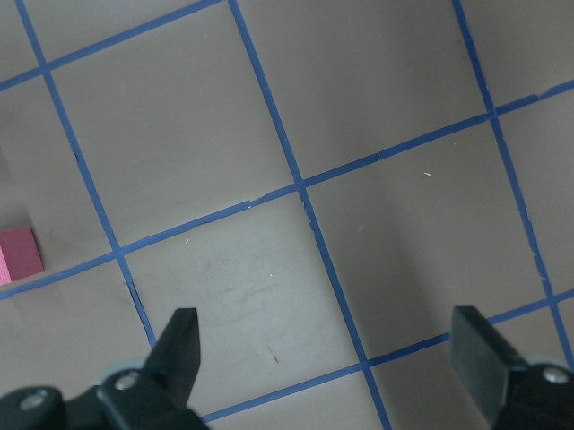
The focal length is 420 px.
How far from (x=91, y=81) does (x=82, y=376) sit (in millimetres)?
362

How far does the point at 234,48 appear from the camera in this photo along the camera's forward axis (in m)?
0.498

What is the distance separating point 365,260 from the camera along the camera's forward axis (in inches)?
19.60

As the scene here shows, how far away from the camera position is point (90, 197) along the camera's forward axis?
1.663ft

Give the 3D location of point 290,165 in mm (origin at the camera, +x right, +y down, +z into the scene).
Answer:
(1, -62, 499)

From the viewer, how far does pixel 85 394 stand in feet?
0.337

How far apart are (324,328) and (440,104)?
0.991 ft

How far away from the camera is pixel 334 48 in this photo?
49.6cm

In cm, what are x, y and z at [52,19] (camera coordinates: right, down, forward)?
(-28.8, -24.0, 50.3)

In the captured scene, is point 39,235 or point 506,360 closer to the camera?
point 506,360

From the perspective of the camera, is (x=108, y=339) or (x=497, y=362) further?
(x=108, y=339)

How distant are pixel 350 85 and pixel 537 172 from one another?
245 millimetres

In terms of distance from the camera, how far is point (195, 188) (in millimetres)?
504

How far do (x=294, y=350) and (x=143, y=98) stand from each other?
0.356 metres

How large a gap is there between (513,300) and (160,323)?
42.3cm

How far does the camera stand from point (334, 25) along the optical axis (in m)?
0.496

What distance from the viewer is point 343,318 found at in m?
0.499

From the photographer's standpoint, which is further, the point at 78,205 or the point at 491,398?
the point at 78,205

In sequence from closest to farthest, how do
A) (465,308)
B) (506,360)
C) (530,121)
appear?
(506,360)
(465,308)
(530,121)

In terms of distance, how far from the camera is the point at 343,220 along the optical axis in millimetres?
498

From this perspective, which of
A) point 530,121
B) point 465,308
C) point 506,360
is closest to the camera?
point 506,360

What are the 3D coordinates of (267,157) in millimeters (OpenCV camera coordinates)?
(-26, -72, 500)

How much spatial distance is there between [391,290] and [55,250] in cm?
41.2
